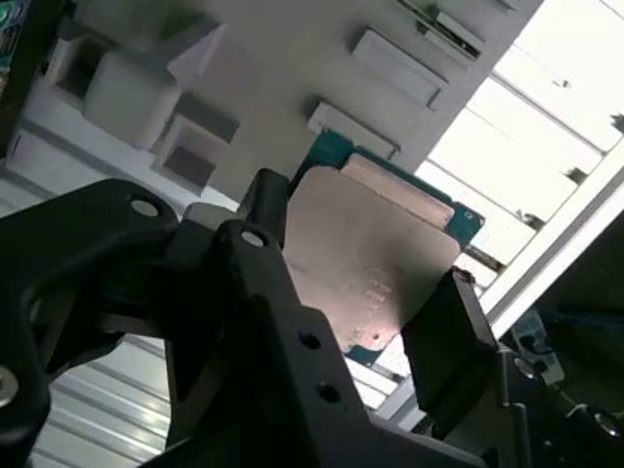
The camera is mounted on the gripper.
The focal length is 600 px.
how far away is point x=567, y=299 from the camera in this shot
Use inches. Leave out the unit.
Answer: 52.7
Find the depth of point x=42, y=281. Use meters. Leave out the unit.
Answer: 0.079
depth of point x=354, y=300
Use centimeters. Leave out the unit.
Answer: 14.7
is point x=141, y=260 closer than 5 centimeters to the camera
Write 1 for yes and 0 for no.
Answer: 0
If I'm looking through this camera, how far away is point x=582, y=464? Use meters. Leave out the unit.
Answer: 0.090
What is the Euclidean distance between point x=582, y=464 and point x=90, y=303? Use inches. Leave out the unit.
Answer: 3.3
